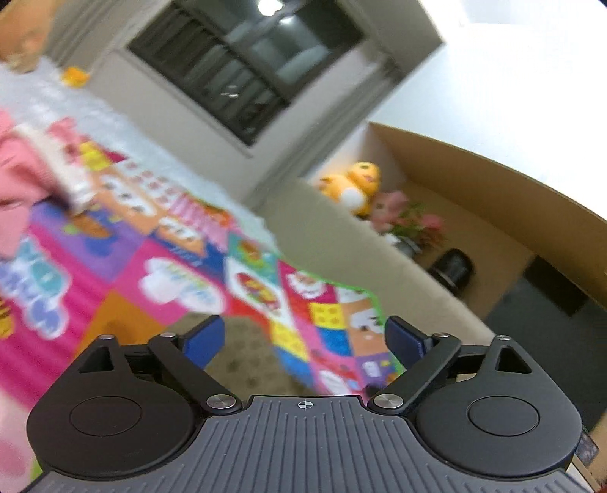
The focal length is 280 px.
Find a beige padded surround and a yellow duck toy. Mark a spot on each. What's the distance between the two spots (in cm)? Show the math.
Beige padded surround: at (325, 242), depth ≈ 114.4 cm
Yellow duck toy: at (353, 189), depth ≈ 153.9 cm
Gap in the image plane ≈ 35.9 cm
Depth gap = 153.9 - 114.4 = 39.5 cm
Total distance = √(gap in the image plane² + depth gap²) = √(35.9² + 39.5²) = 53.4 cm
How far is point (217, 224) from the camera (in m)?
0.858
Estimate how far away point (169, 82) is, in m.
1.716
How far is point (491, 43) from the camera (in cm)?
110.3
